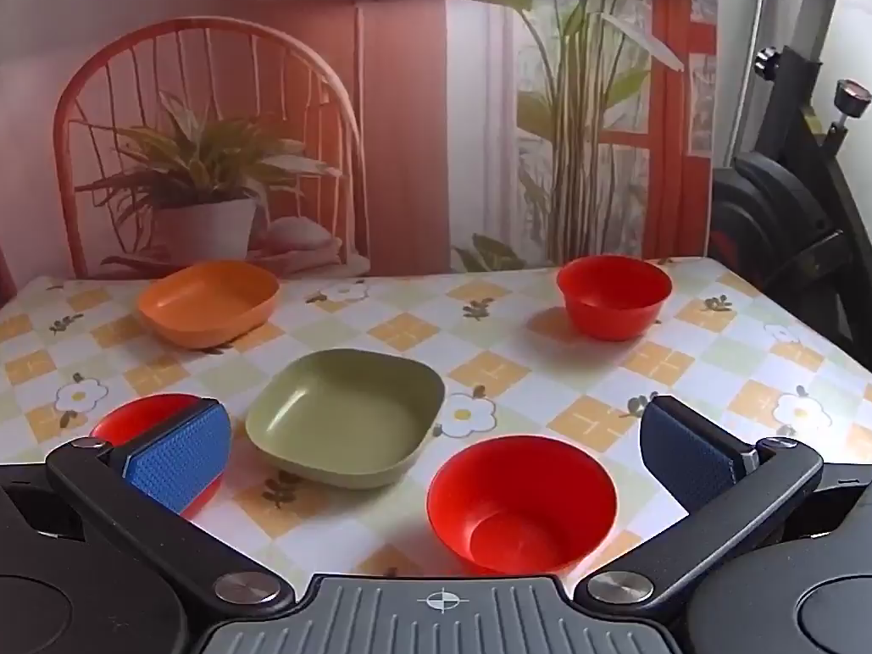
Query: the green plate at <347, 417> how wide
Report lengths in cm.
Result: 14.6
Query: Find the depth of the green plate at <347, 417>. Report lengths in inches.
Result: 20.5
